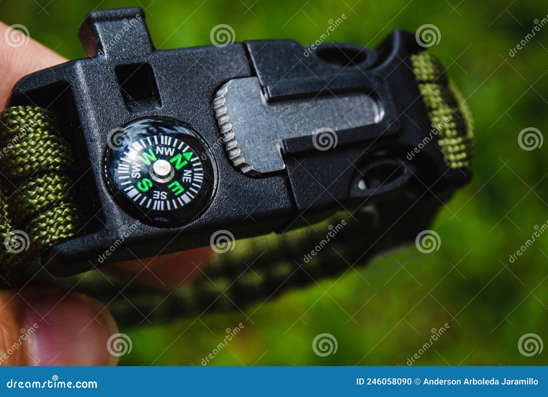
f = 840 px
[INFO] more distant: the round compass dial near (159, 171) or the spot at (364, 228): the spot at (364, 228)
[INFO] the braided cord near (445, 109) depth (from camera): 0.13 m
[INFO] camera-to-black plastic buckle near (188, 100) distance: 0.12 m
